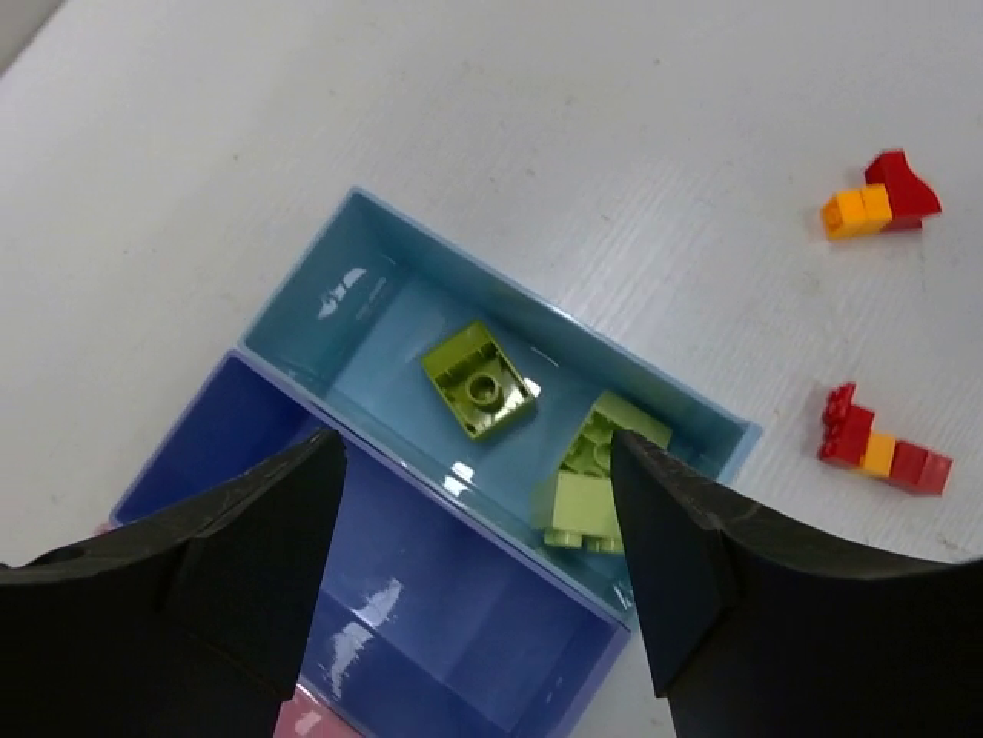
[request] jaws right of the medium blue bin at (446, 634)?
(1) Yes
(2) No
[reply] (1) Yes
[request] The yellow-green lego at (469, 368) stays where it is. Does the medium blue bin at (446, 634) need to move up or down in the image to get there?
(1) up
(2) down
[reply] (1) up
